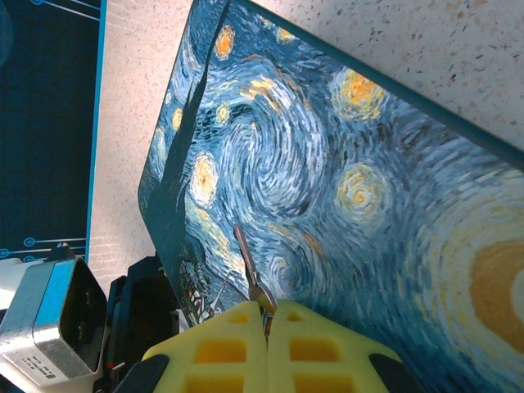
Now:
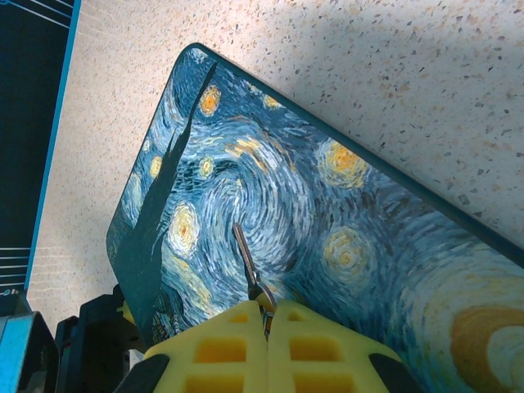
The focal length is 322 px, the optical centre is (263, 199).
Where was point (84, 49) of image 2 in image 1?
[115, 37]
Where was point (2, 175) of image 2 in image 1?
[53, 171]
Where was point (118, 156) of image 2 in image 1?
hidden
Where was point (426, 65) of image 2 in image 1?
out of view
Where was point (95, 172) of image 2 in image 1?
[135, 158]
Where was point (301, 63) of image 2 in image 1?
[343, 3]
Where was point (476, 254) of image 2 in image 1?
moved
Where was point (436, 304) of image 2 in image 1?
moved
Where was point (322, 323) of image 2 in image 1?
on the gripper
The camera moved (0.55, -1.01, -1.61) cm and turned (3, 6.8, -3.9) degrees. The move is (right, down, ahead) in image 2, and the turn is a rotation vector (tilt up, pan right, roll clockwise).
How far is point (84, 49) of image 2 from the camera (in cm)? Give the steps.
In image 1: (115, 37)
Lens distortion: small
Corrected for the turn = (115, 37) rotated by (-3, -6.8, 3.9) degrees = (82, 37)
Disparity in y = 37 − 49 = -12 px
Pixels from centre = 37 − 199 = -162 px
Depth = (focal length × move down − pixels from centre × move ahead) ÷ disparity = (322 × (-1.01) − (-162) × (-1.61)) ÷ (-12) = (-325.22 − 260.82) ÷ (-12) = -586.04 ÷ (-12) = 48.8 cm
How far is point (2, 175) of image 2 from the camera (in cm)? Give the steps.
In image 1: (53, 171)
Lens distortion: small
Corrected for the turn = (53, 171) rotated by (-3, -6.8, 3.9) degrees = (-3, 169)
Disparity in y = 169 − 175 = -6 px, too small to triangulate
Estimated depth ≈ 57.6 cm
